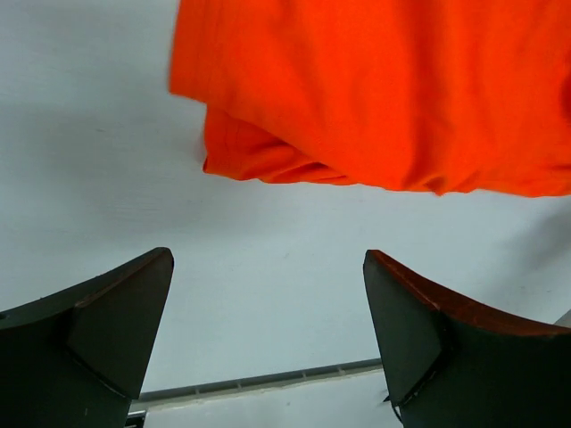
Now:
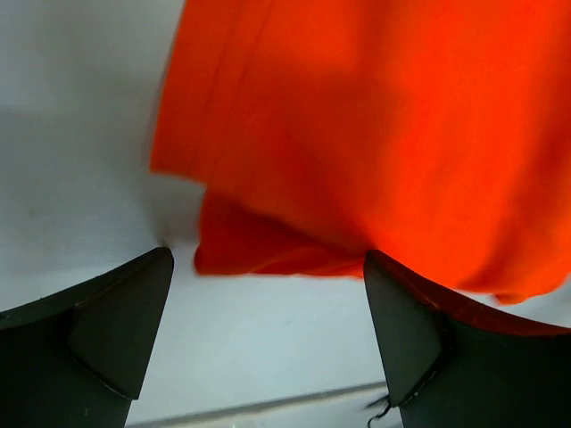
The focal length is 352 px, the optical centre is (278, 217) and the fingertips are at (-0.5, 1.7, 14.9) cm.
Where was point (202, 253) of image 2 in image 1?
[210, 164]
